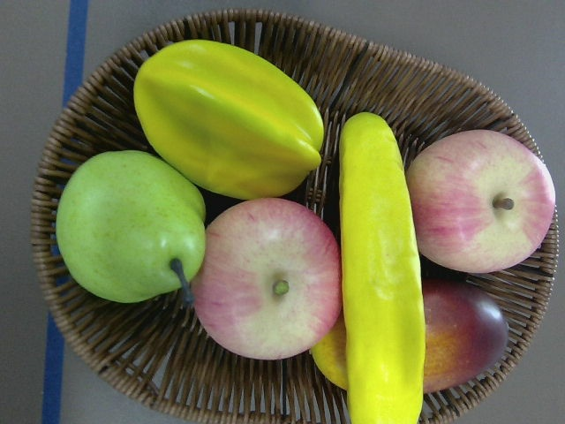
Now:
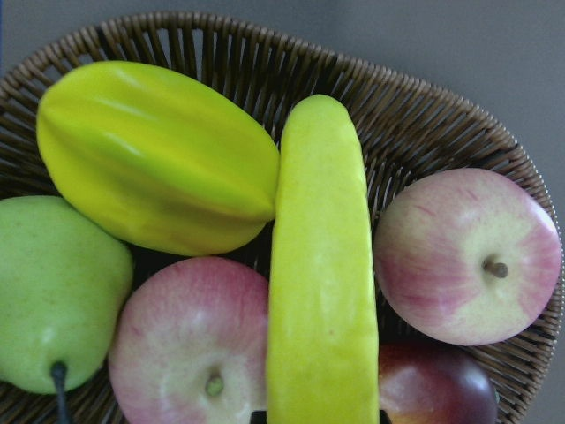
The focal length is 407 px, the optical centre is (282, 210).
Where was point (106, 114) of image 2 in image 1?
[202, 77]
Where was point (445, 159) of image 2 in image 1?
[454, 129]
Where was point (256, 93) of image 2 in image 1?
[300, 74]
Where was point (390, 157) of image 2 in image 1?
[407, 129]
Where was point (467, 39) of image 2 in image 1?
[466, 35]
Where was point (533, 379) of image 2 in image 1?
[536, 311]
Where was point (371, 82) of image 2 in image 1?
[394, 64]
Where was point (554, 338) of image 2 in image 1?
[552, 276]
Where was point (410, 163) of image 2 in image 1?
[424, 135]
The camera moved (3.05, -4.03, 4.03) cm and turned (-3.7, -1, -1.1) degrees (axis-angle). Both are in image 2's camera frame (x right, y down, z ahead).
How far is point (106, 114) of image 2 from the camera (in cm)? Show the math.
Match in image 1: (202, 77)
Lens distortion: small
Corrected for the turn = (202, 77) rotated by (3.7, 1, 1.1) degrees = (210, 46)
Parallax in x = 210 - 106 = 104 px
Pixels from centre = 210 - 282 = -72 px
Depth = (focal length * move right - pixels from centre * move ahead) / parallax = (407 * 3.05 - (-72) * 4.03) / 104 = (1241.35 - (-290.16)) / 104 = 1531.51 / 104 = 14.7 cm
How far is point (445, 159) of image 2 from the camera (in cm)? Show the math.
Match in image 1: (454, 129)
Lens distortion: small
Corrected for the turn = (454, 129) rotated by (3.7, 1, 1.1) degrees = (467, 104)
Parallax in y = 104 - 159 = -55 px
Pixels from centre = 104 - 210 = -106 px
Depth = (focal length * move down - pixels from centre * move ahead) / parallax = (407 * (-4.03) - (-106) * 4.03) / (-55) = (-1640.21 - (-427.18)) / (-55) = -1213.03 / (-55) = 22.1 cm
